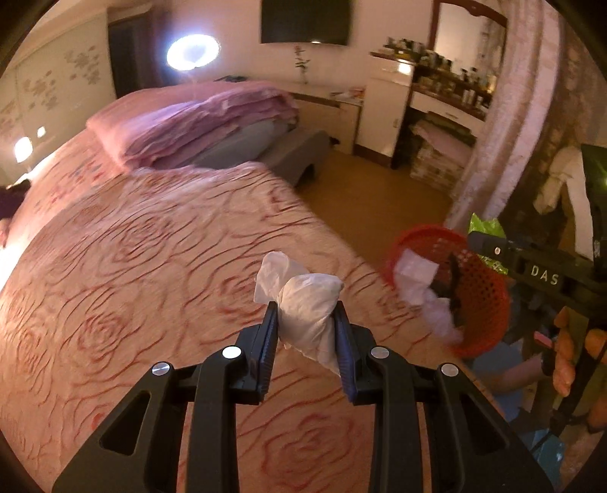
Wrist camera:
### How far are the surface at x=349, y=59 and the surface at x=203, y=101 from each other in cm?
143.8

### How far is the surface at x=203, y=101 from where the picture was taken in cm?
70.5

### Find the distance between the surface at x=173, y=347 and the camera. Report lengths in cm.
15.0

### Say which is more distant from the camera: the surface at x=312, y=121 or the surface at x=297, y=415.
surface at x=312, y=121

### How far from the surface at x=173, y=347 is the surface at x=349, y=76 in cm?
211.3

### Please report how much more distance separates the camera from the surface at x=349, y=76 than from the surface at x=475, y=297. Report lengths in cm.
120.8

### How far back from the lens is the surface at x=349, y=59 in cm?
140.2

